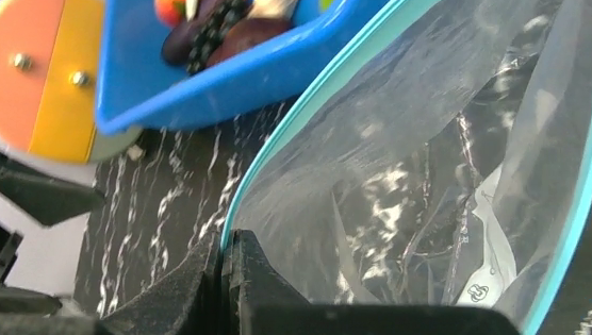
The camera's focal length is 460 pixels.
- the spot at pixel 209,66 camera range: 21.5 inches
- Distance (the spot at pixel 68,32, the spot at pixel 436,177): 20.5 inches
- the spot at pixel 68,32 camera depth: 22.6 inches
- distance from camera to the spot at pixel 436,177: 9.8 inches
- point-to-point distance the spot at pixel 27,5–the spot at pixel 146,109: 9.0 inches
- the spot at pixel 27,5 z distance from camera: 21.3 inches
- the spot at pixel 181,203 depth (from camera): 24.2 inches
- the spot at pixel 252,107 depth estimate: 21.3 inches
